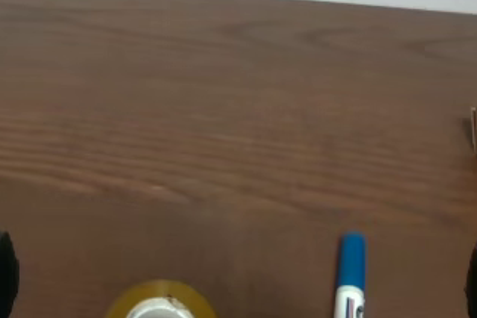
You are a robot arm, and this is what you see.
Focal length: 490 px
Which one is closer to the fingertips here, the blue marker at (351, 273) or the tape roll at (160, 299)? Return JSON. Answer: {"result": "tape roll"}
